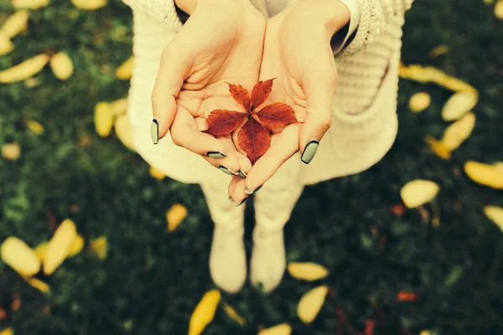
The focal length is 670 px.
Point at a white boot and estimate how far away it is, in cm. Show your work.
Position in the image: (267, 258)
Opposite edges: (266, 291), (268, 231)
Span in the image = √((268 − 266)² + (291 − 231)²) = 60 px
Real span ≈ 14.6 cm
Distance = focal length × real span ÷ span in the image = 670 × 14.6 ÷ 60 = 163.0 cm
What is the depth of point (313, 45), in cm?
118.7
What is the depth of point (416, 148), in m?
1.896
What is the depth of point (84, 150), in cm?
192.6
